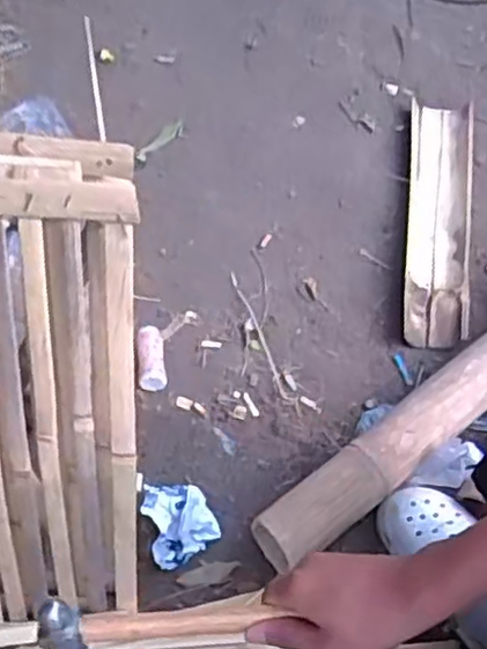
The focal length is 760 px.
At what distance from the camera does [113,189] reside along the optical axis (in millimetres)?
708

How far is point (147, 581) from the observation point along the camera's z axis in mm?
881

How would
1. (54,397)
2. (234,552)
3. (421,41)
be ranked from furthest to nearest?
(421,41), (234,552), (54,397)

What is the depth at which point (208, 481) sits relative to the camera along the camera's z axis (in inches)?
38.50

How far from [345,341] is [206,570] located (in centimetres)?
39.6

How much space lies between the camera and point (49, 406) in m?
0.77

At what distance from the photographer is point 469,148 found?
131.6 cm

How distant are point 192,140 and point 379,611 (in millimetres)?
1022

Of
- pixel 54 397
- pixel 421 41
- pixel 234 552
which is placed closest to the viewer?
pixel 54 397

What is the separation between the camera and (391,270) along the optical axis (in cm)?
116.6

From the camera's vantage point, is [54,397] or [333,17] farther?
[333,17]

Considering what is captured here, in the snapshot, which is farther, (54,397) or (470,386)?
(470,386)

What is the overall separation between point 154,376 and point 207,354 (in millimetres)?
86

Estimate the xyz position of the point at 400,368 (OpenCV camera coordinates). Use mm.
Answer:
(225, 65, 1066)

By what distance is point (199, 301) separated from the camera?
115.2cm

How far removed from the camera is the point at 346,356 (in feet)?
3.58

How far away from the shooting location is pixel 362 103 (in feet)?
4.50

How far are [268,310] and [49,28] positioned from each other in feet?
2.24

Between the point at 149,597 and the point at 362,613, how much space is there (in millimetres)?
466

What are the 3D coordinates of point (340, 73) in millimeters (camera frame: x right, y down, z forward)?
(178, -418, 1417)

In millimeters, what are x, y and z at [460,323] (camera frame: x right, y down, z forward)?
(325, 1, 1116)

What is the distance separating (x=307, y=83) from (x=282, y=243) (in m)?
0.33
